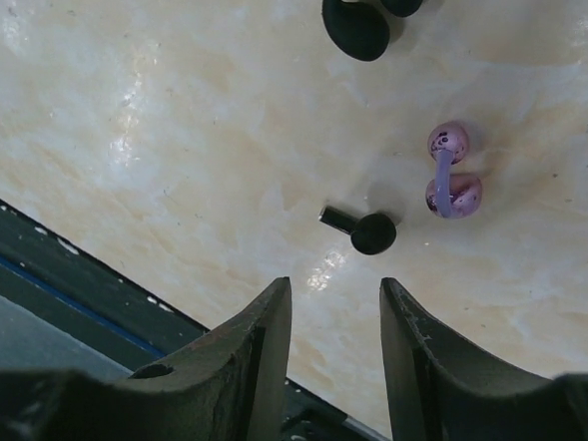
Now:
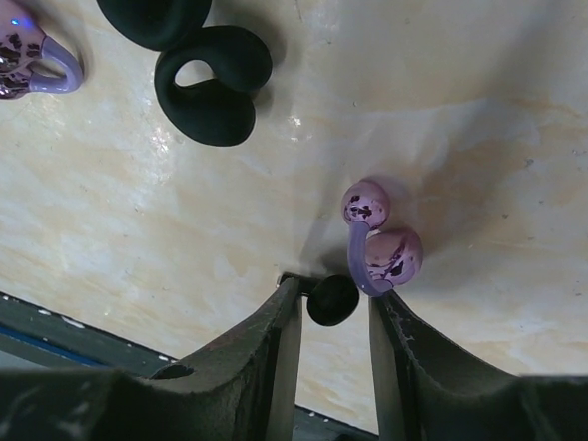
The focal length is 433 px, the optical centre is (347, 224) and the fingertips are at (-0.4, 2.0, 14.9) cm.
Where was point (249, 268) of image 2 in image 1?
[299, 201]
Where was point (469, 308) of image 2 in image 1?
[492, 267]
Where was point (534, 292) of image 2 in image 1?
[553, 256]
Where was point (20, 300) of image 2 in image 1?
[19, 213]
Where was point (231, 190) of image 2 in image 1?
[320, 115]
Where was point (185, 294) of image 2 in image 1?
[216, 224]
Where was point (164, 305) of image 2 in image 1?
[186, 235]
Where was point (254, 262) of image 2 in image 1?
[307, 195]
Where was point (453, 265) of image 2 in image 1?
[494, 219]
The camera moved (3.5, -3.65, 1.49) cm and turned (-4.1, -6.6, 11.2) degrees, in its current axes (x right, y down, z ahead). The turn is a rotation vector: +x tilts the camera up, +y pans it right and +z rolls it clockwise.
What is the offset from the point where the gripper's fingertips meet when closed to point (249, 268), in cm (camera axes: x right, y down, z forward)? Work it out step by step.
Same point in image 1: (299, 201)
Lens distortion: small
With the camera's turn undone = (299, 201) rotated by (4.1, 6.6, -11.2) degrees = (342, 175)
Shift in x = 342 - 249 = 93 px
Pixels from centre = 342 - 347 = -5 px
Depth = (focal length × move right - pixels from centre × move ahead) / shift = (433 × 3.5 - (-5) × 1.49) / 93 = (1515.5 - (-7.45)) / 93 = 1522.95 / 93 = 16.4 cm
Right of the camera = (x - centre x) × depth / focal length = (249 - 347) × 16.4 / 433 = -3.7 cm
Down from the camera = (y - centre y) × depth / focal length = (268 - 224) × 16.4 / 433 = 1.7 cm
Offset = (right, down, depth) - fingertips = (-3.7, 1.7, 16.4) - (-0.4, 2.0, 14.9) = (-3.3, -0.3, 1.5) cm
Between the fingers? maybe
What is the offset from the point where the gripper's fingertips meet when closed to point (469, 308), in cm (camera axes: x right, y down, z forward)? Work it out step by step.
Same point in image 1: (492, 267)
Lens distortion: small
With the camera's turn undone = (492, 267) rotated by (4.1, 6.6, -11.2) degrees = (552, 202)
Shift in y = 202 - 308 = -106 px
Pixels from centre = 202 - 224 = -22 px
Depth = (focal length × move down - pixels from centre × move ahead) / shift = (433 × (-3.65) - (-22) × 1.49) / (-106) = (-1580.45 - (-32.78)) / (-106) = -1547.67 / (-106) = 14.6 cm
Right of the camera = (x - centre x) × depth / focal length = (469 - 347) × 14.6 / 433 = 4.1 cm
Down from the camera = (y - centre y) × depth / focal length = (308 - 224) × 14.6 / 433 = 2.8 cm
Offset = (right, down, depth) - fingertips = (4.1, 2.8, 14.6) - (-0.4, 2.0, 14.9) = (4.5, 0.8, -0.3) cm
Between the fingers? maybe
